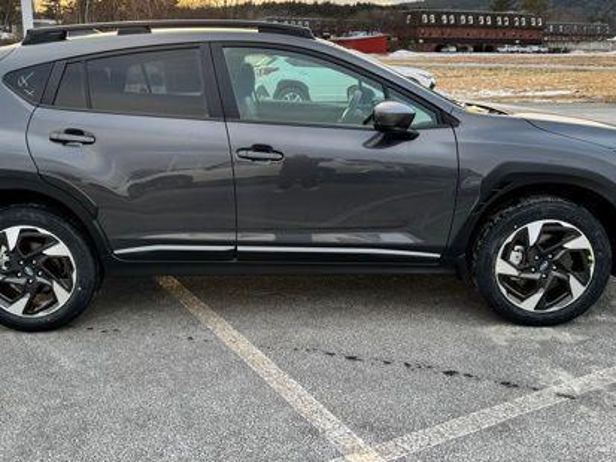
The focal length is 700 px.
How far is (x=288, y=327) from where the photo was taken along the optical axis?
403cm

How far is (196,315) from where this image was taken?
4197 millimetres

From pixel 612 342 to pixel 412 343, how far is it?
3.58 feet

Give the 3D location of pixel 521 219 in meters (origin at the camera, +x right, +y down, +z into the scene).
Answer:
(1.16, -0.06, 3.86)

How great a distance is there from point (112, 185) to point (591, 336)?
9.03 ft

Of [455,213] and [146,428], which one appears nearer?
[146,428]

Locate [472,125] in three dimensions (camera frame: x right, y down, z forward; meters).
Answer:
(0.90, -0.58, 3.87)

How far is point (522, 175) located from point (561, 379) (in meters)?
1.10

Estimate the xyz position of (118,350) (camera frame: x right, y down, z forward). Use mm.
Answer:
(-1002, 634, 3700)

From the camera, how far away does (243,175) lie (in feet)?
12.2

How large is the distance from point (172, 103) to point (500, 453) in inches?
93.4

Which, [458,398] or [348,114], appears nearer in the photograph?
[458,398]

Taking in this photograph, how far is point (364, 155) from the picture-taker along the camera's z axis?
3.77m

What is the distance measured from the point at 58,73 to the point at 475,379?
2698mm

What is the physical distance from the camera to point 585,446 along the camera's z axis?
2.89 metres

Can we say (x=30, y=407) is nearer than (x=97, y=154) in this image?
Yes

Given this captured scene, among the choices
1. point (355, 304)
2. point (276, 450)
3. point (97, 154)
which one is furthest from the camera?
point (355, 304)

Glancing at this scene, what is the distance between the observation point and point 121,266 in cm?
386

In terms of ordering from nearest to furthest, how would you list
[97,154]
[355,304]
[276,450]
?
[276,450] < [97,154] < [355,304]

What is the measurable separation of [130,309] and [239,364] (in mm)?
1054

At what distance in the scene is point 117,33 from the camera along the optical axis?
3.92m

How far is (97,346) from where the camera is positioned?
12.3 feet

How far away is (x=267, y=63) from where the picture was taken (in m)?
3.88
